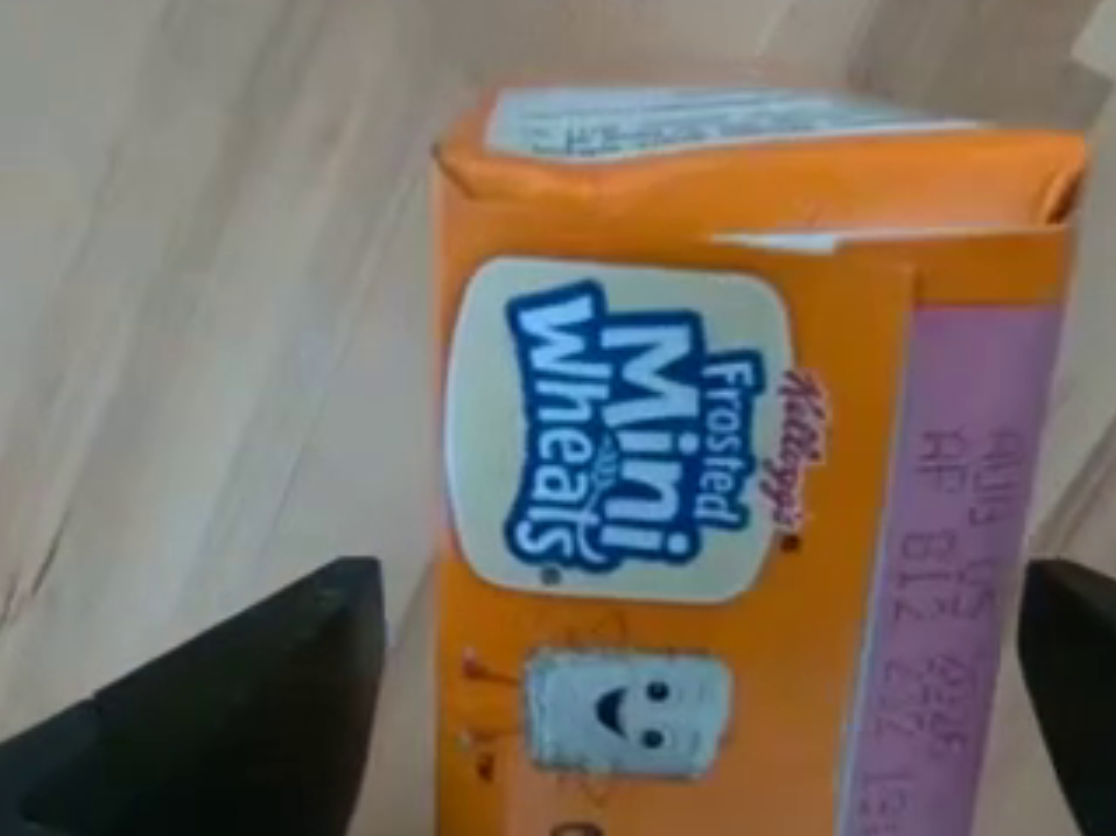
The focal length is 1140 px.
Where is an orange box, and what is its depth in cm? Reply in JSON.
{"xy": [753, 267], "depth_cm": 7.0}
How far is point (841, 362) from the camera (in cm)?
7.2
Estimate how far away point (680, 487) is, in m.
0.07
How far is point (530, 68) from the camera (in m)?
0.18
